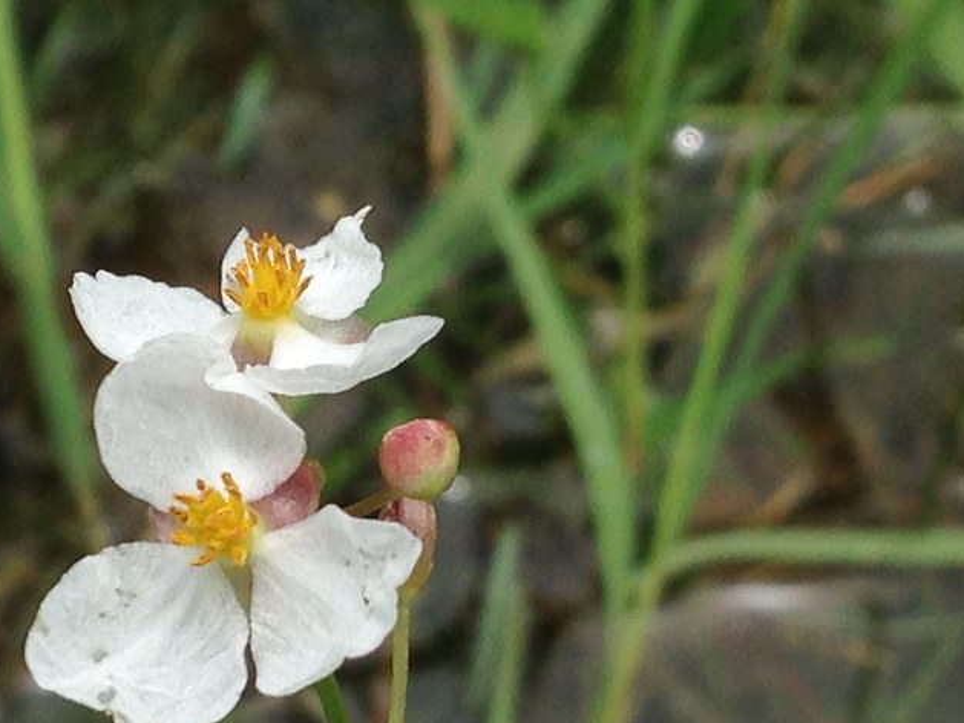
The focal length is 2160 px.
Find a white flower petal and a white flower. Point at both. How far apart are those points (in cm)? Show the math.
White flower petal: pixel (143, 641), depth ≈ 15.3 cm
White flower: pixel (209, 561), depth ≈ 15.5 cm
Offset in the image plane ≈ 0.7 cm
Depth offset = 15.5 - 15.3 = 0.2 cm
Distance = √(offset in the image plane² + depth offset²) = √(0.7² + 0.2²) = 0.7 cm
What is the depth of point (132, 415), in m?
0.15
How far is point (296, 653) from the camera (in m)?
0.15
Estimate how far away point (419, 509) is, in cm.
15.1
